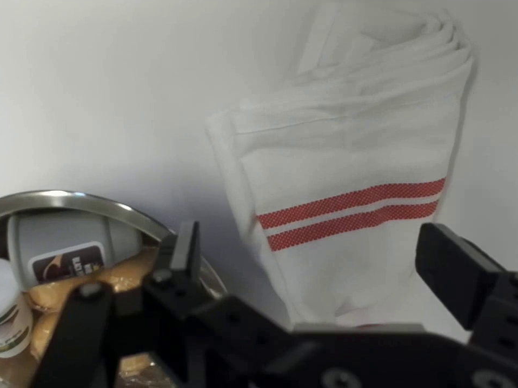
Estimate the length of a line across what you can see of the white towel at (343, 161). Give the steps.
True size: about 14.4 cm
Edges: (209, 132), (443, 184)
Apparent size = sqrt((443 - 209)^2 + (184 - 132)^2) = 240 px
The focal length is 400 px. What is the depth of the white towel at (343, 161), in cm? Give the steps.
Depth = focal length * true size / apparent size = 400 * 14.4 / 240 = 24.0 cm
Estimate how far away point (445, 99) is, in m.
0.21
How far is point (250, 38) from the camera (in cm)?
22.3
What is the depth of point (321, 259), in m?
0.25
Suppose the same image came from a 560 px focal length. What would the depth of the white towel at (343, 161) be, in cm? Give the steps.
Depth = focal length * true size / apparent size = 560 * 14.4 / 240 = 33.6 cm
